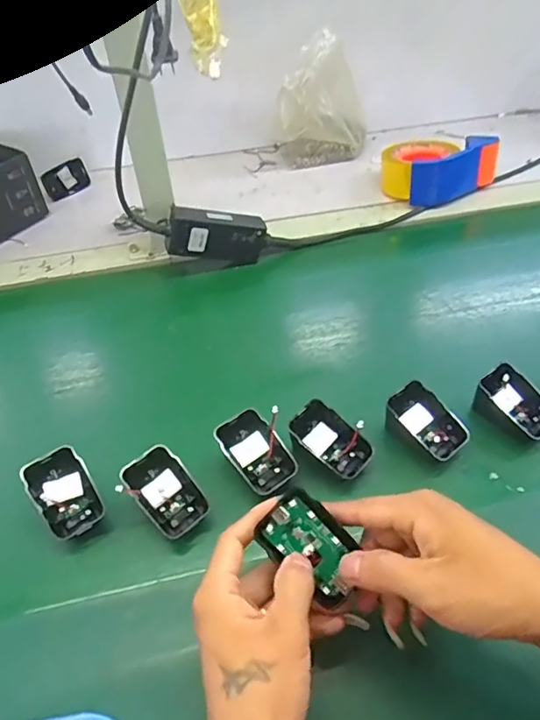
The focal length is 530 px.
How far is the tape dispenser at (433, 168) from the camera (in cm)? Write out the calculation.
Endpoints: (380, 178), (496, 167)
Real size: about 16.6 cm
Size in pixels = sqrt((496 - 380)^2 + (178 - 167)^2) = 117 px
Depth = focal length * real size / size in pixels = 530 * 16.6 / 117 = 75.2 cm
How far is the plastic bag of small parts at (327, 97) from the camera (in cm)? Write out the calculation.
Endpoints: (324, 28), (324, 164)
Real size: about 20.5 cm
Size in pixels = 164 - 28 = 136 px
Depth = focal length * real size / size in pixels = 530 * 20.5 / 136 = 79.9 cm
